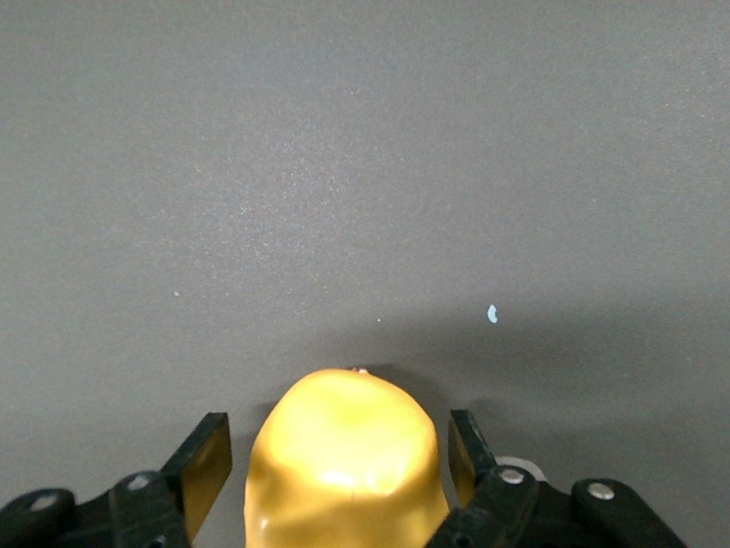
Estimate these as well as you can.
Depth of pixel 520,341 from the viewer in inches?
It's about 6.8 in away.
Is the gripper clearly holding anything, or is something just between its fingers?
Yellow object between fingers, not clearly held
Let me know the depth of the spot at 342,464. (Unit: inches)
It's 4.9 in away.
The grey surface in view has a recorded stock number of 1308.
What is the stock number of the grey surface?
1308
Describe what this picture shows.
A shiny, rounded yellow object sits between two black gripper fingers at the bottom of the view, against a plain grey surface with a few small light specks.
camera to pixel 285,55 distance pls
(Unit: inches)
7.1 in, roughly.
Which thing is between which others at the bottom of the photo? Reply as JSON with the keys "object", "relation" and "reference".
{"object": "shiny yellow rounded object", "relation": "between", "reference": "black gripper fingers"}
